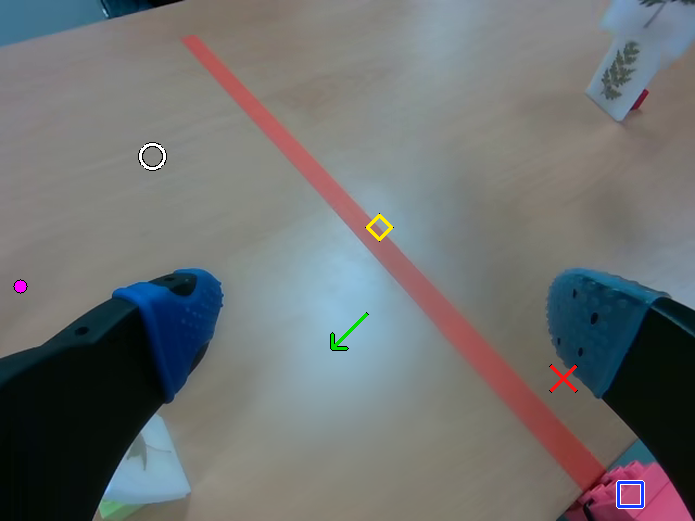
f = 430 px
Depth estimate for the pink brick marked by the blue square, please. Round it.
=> 21 centimetres
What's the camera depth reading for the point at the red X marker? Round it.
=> 27 centimetres
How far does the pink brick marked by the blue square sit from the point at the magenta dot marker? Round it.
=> 40 centimetres
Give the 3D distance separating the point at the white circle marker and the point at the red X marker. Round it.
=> 37 centimetres
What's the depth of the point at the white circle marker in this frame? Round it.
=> 38 centimetres
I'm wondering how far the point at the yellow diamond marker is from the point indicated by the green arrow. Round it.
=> 11 centimetres
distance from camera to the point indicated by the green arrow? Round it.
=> 28 centimetres
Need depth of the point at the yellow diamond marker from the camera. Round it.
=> 34 centimetres
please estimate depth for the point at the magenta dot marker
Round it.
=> 30 centimetres
